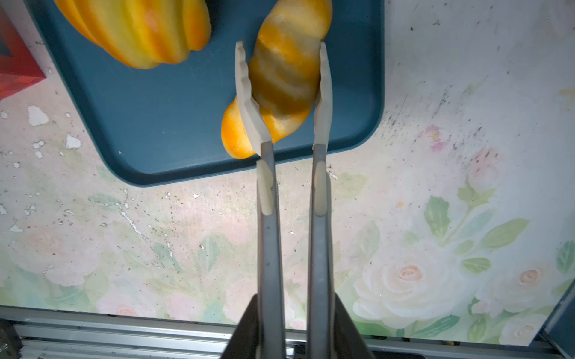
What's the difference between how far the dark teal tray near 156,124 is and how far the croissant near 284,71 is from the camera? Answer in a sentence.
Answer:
Depth-wise, the dark teal tray near 156,124 exceeds the croissant near 284,71 by 62 mm.
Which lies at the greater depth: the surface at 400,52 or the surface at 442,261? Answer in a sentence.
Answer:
From the camera's viewpoint, the farther of the surface at 400,52 and the surface at 442,261 is the surface at 442,261.
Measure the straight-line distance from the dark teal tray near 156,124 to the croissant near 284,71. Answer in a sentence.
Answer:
The distance separating the dark teal tray near 156,124 and the croissant near 284,71 is roughly 142 mm.
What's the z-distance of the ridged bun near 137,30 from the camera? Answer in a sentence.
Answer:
The camera depth at the ridged bun near 137,30 is 122 mm.
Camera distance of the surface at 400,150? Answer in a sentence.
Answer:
The surface at 400,150 lies at roughly 204 mm from the camera.
